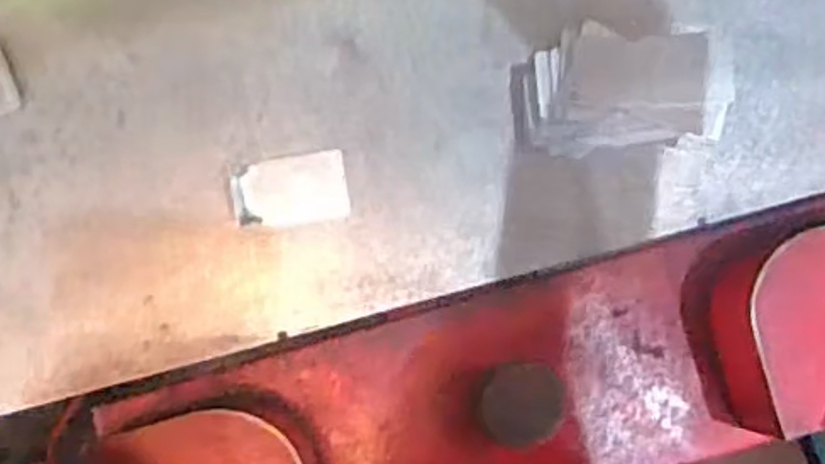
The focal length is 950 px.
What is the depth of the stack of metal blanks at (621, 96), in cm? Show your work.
Edge pixels: (511, 98), (733, 76)
Real size ≈ 12.3 cm
Apparent size = √((733 − 511)² + (98 − 76)²) = 223 px
Depth = focal length × real size ÷ apparent size = 950 × 12.3 ÷ 223 = 52.4 cm
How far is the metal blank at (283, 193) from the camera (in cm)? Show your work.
Edge pixels: (231, 201), (348, 183)
Real size ≈ 6.7 cm
Apparent size = √((348 − 231)² + (201 − 183)²) = 118 px
Depth = focal length × real size ÷ apparent size = 950 × 6.7 ÷ 118 = 53.9 cm
